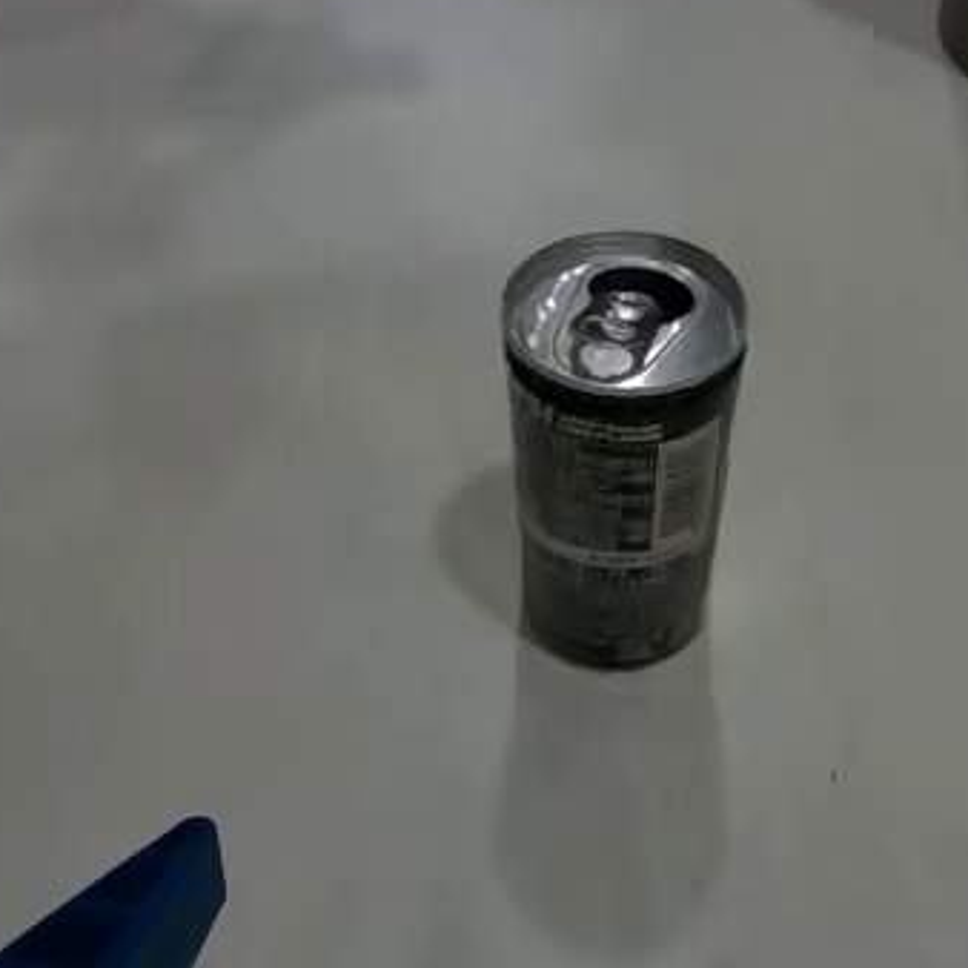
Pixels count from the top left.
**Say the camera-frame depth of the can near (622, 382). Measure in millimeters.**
218

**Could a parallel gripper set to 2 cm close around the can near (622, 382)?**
no

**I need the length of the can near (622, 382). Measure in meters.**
0.107

